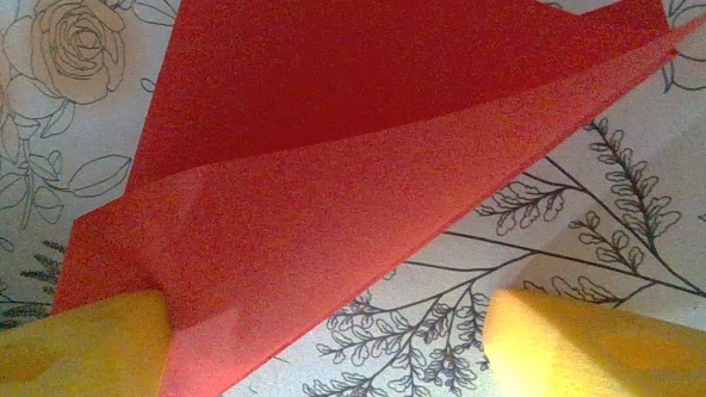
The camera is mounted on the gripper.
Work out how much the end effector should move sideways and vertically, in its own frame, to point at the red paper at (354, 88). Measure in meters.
Right: 0.004 m, then up: 0.043 m.
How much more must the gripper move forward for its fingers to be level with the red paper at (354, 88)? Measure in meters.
0.012 m.
